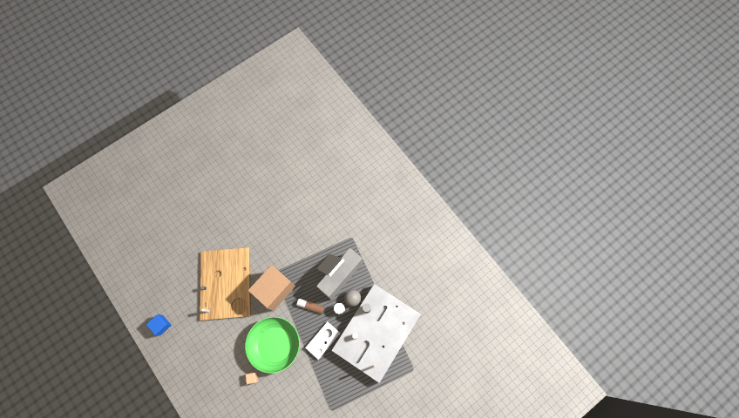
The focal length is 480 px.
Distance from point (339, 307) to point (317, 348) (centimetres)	10.8
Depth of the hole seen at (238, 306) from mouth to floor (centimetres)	0.9
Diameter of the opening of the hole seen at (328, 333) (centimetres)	1.9
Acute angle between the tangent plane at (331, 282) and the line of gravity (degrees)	90
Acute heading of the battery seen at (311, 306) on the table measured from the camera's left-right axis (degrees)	18
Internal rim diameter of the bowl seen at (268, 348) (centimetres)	12.2
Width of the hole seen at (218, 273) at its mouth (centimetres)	1.7
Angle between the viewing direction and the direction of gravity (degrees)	16
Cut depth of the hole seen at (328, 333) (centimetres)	1.0
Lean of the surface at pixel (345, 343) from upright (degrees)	90
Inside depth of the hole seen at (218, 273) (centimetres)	0.7
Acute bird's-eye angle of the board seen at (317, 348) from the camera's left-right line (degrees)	50
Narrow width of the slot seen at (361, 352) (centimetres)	1.6
